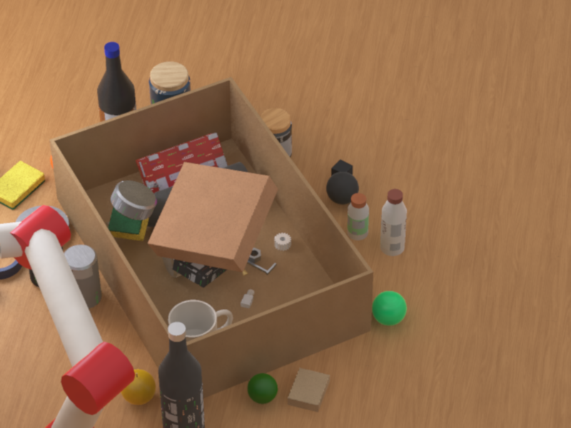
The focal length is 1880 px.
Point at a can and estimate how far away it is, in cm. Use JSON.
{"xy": [133, 200], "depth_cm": 360.2}
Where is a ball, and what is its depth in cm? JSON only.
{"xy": [389, 308], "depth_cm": 355.2}
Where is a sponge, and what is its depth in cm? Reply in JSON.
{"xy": [19, 184], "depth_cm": 382.9}
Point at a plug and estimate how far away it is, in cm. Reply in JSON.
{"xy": [248, 299], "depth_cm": 362.8}
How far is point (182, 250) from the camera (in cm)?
352.2
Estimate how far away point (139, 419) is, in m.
3.45
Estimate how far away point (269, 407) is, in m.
3.47
